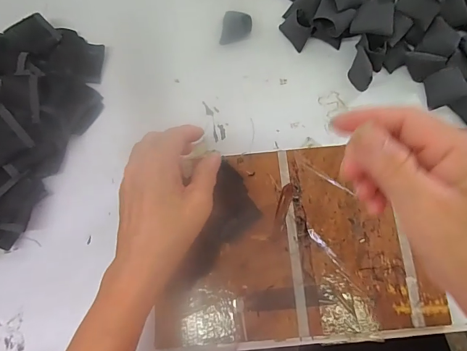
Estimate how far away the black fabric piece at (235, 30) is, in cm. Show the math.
Endpoints: (231, 10), (231, 43)
Actual size ≈ 4.0 cm
Size in the image = 43 - 10 = 33 px
Focal length ≈ 360 px
Depth = focal length * actual size / size in the image = 360 * 4.0 / 33 = 43.6 cm
